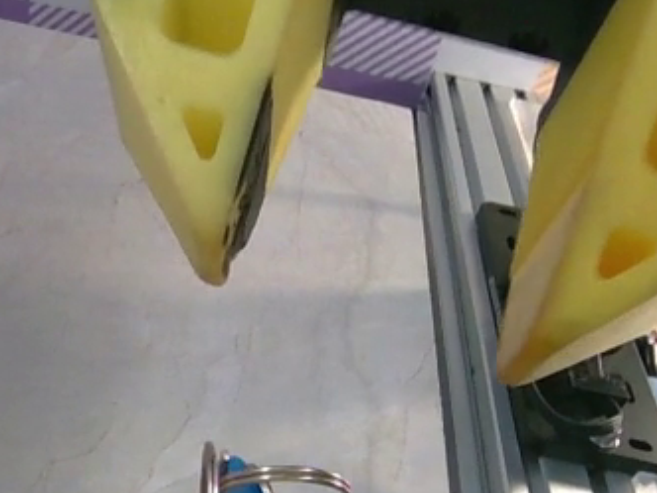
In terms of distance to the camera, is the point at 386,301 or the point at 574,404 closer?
the point at 574,404

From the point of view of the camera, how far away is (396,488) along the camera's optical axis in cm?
32.1

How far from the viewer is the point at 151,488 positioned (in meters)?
0.287

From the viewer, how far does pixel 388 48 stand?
2.244 ft

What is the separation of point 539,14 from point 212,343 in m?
0.248

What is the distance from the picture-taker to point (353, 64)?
69.2cm

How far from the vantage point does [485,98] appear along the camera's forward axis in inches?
26.90

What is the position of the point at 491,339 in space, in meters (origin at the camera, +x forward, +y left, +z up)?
(0.408, -0.081, -0.048)

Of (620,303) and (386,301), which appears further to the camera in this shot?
(386,301)

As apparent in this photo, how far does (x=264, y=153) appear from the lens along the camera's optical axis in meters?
0.099

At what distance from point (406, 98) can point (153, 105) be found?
633 millimetres

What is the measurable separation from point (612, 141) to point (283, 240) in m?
0.359

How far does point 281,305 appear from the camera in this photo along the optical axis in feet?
1.300

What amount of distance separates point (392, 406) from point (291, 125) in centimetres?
25.9

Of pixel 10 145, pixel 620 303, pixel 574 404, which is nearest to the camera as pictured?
pixel 620 303

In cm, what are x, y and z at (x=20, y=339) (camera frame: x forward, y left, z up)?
(33.0, 13.7, -4.1)

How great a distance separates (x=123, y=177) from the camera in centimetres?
45.4

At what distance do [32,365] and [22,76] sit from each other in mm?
279

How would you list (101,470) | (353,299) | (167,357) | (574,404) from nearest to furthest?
(101,470) → (167,357) → (574,404) → (353,299)

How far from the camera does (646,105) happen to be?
3.53 inches

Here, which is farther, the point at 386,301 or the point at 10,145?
the point at 10,145

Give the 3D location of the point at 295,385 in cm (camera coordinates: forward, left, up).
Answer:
(35.3, 1.5, -6.3)
